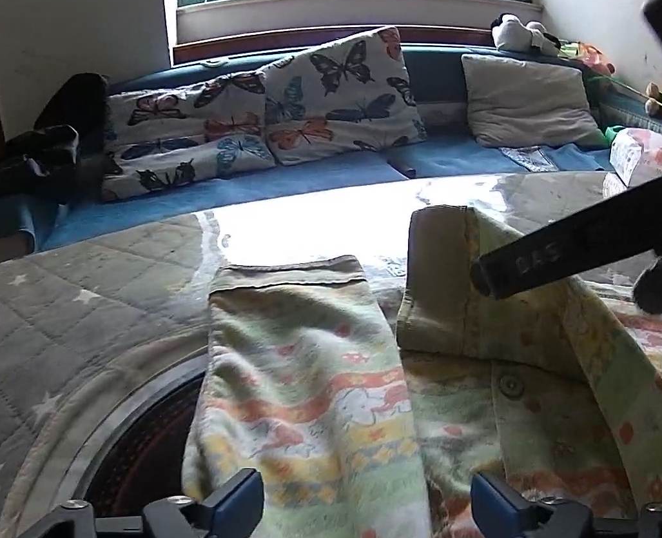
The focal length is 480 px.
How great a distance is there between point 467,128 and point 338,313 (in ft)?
6.03

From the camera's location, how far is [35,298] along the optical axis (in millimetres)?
363

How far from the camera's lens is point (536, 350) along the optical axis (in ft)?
0.78

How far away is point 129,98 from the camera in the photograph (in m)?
1.62

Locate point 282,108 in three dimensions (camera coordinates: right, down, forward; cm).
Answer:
(-18.2, -59.5, 170.1)

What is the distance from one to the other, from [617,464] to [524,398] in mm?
61

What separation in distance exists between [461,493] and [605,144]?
197.5 cm

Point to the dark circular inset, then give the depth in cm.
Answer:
[140, 445], 22.4 cm

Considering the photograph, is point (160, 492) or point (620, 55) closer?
point (160, 492)

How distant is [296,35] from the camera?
2103mm

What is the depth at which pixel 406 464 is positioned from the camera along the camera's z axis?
0.579 ft

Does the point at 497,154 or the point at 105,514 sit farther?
the point at 497,154

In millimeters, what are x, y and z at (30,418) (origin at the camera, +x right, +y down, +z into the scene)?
(-185, 80, 240)

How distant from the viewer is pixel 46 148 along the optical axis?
121.9 centimetres

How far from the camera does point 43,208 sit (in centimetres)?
120.3

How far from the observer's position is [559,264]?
0.522 ft

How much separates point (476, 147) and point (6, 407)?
5.733 feet
